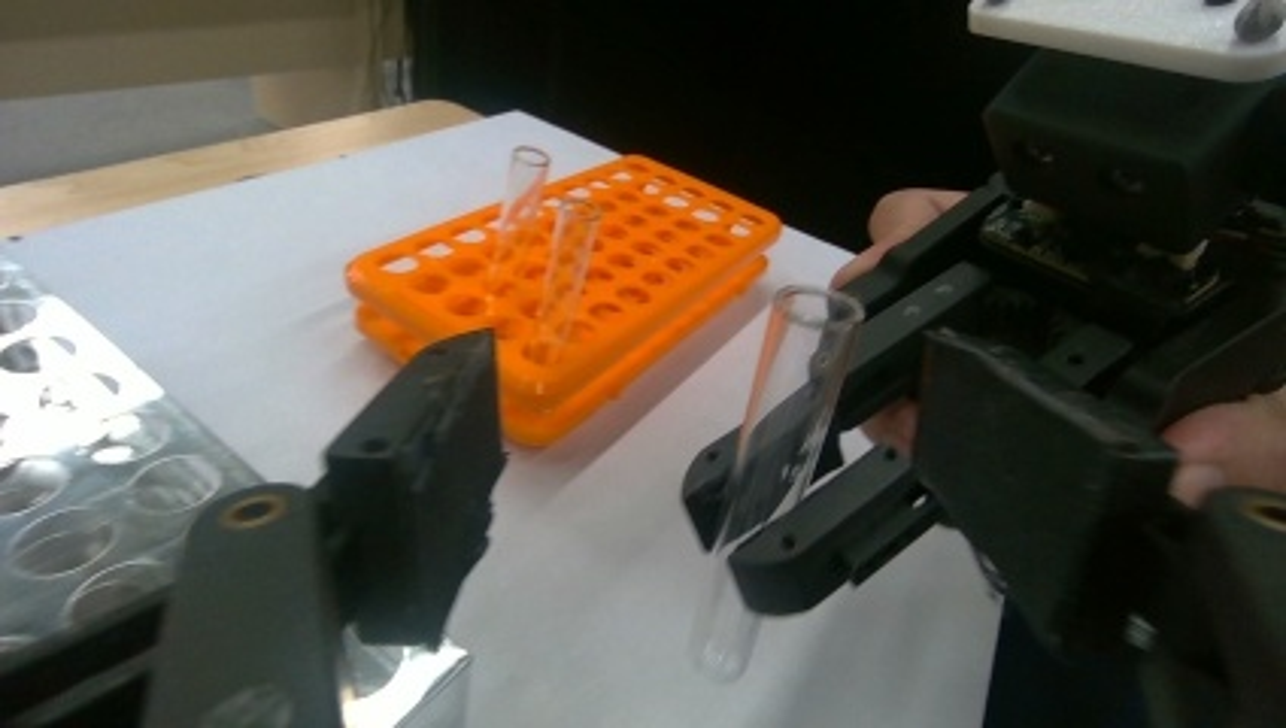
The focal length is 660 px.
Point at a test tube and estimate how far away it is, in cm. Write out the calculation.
Location: (814, 313)
Edge pixels: (731, 473), (804, 493)
Apparent size = √((804 − 731)² + (493 − 473)²) = 76 px
True size ≈ 1.4 cm
Depth = focal length × true size / apparent size = 660 × 1.4 / 76 = 12.2 cm
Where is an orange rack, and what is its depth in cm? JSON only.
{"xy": [677, 259], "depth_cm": 36.0}
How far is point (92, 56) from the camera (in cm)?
126.5
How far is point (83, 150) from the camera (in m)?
1.730
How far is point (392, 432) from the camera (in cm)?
7.1
